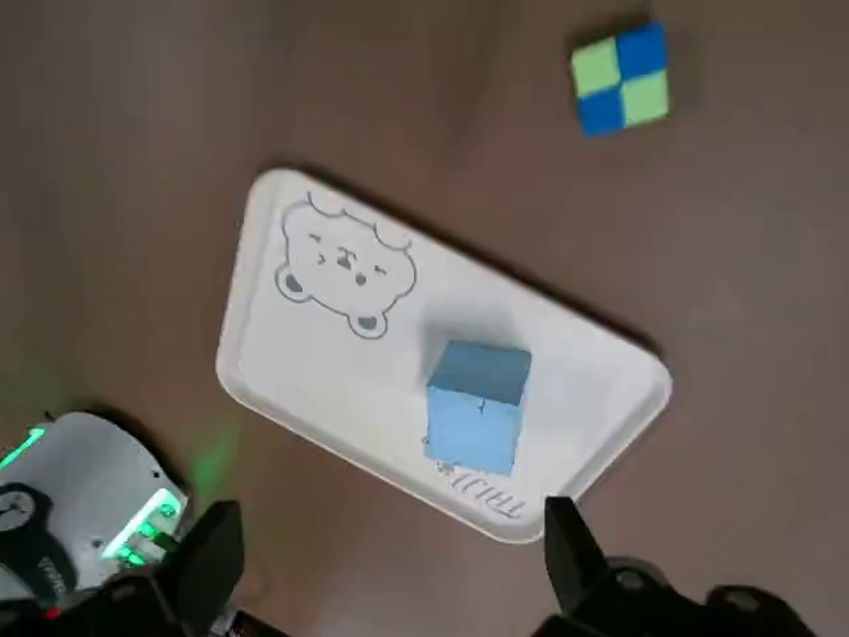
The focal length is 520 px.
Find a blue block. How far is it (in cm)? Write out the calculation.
Location: (475, 388)
Endpoints: (464, 467), (484, 345)
Apparent span = sqrt((484 - 464)**2 + (467 - 345)**2) = 124 px
Physical span ~ 8.3 cm
Distance = focal length * physical span / apparent span = 520 * 8.3 / 124 = 34.8 cm
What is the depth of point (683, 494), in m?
0.378
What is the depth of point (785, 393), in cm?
31.9
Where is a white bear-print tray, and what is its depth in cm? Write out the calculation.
Location: (349, 301)
Endpoints: (235, 266), (608, 464)
Apparent span = sqrt((608 - 235)**2 + (464 - 266)**2) = 422 px
Physical span ~ 31.0 cm
Distance = focal length * physical span / apparent span = 520 * 31.0 / 422 = 38.2 cm
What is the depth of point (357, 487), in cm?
47.8
